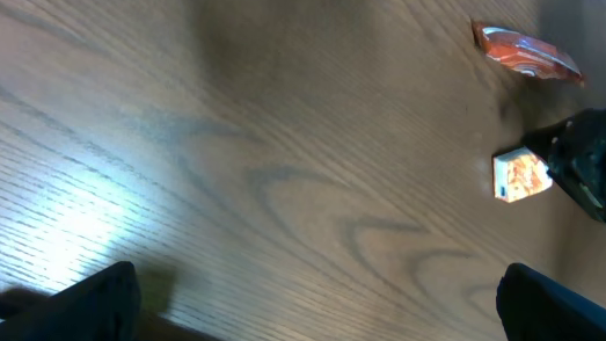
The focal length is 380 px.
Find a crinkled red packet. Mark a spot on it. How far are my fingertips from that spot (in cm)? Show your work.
Where the fingertips would meet: pixel (313, 283), depth ≈ 9.5 cm
Crinkled red packet: pixel (532, 57), depth ≈ 43.5 cm
Forward = object depth − fingertip depth = 43.5 − 9.5 = 34.0 cm
Right of the fingertips ≈ 25.2 cm
Down from the fingertips ≈ -14.2 cm
Distance = √(forward² + right² + down²) = √(34.0² + 25.2² + (-14.2)²) = 44.6 cm
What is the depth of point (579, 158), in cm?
31.2
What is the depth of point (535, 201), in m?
0.495
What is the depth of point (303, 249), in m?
0.379
